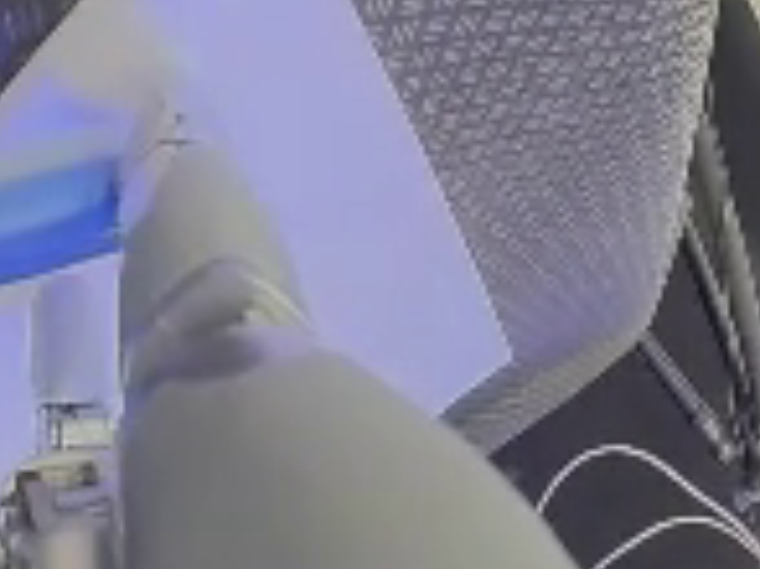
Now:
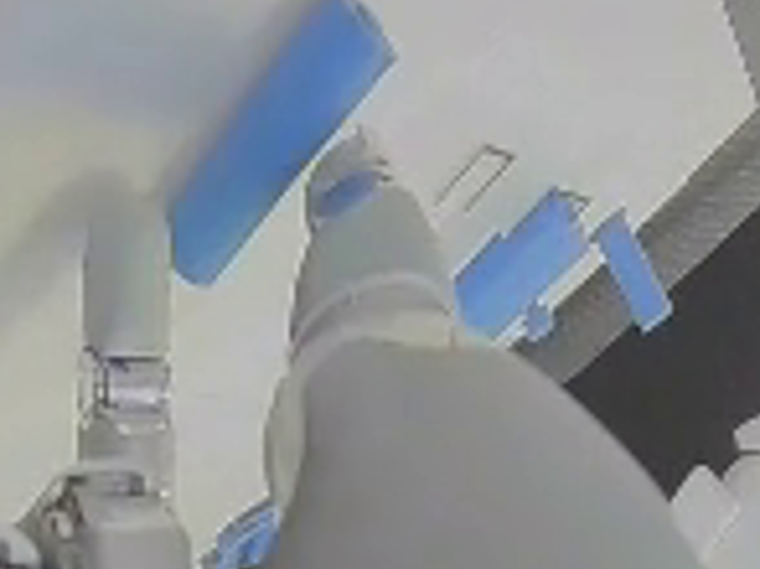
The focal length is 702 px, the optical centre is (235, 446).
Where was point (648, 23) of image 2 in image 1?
[415, 289]
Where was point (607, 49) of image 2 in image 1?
[378, 304]
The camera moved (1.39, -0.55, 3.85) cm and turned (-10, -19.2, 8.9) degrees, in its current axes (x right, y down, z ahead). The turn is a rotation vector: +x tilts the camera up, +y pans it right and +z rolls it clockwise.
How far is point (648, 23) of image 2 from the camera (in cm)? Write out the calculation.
Same point in image 1: (415, 289)
Lens distortion: too large to triangulate
Estimated depth ≈ 17.1 cm
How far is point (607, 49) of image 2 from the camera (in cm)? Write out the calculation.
Same point in image 1: (378, 304)
Lens distortion: too large to triangulate
Estimated depth ≈ 17.1 cm
